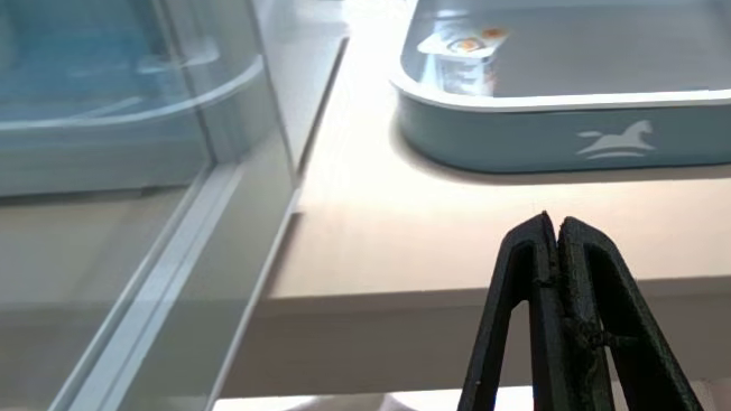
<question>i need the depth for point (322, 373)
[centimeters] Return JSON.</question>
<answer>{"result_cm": 51.3}</answer>
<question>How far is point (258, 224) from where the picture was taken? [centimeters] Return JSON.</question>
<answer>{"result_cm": 47.4}</answer>
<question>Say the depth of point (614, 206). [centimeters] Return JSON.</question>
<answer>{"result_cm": 49.9}</answer>
